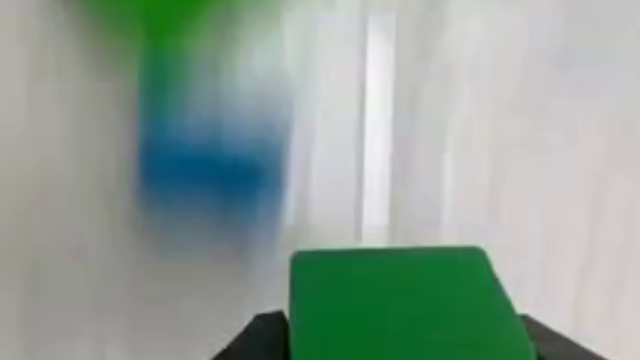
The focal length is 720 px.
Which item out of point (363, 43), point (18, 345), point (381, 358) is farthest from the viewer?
point (363, 43)

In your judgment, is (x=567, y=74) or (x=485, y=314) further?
(x=567, y=74)

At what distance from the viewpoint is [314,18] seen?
201 mm

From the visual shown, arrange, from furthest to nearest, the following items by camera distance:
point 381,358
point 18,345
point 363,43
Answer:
point 363,43, point 18,345, point 381,358

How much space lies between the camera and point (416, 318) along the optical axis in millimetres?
92

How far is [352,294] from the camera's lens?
0.097 m

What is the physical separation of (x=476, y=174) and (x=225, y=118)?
0.234 feet

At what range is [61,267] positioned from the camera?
184 millimetres

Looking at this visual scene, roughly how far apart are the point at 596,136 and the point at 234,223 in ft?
0.354

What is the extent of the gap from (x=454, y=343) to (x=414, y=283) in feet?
0.045

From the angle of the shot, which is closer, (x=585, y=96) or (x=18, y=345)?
(x=18, y=345)

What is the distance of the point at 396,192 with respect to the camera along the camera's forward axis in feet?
0.658

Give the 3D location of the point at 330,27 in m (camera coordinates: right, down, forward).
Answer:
(0.003, -0.041, 0.202)

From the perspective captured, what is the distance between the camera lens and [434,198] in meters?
0.202

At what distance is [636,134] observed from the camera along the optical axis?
0.215m

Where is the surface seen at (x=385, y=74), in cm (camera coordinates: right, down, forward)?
(1.8, -2.9, 20.3)

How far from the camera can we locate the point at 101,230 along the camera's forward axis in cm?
18.6

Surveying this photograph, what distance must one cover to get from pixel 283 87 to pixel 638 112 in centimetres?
10.5

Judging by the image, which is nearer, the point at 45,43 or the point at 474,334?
the point at 474,334

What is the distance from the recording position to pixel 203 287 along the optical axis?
0.189 metres

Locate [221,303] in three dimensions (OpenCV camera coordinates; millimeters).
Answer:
(-26, 33, 190)

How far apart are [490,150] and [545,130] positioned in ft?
0.059

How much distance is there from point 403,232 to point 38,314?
0.323 feet
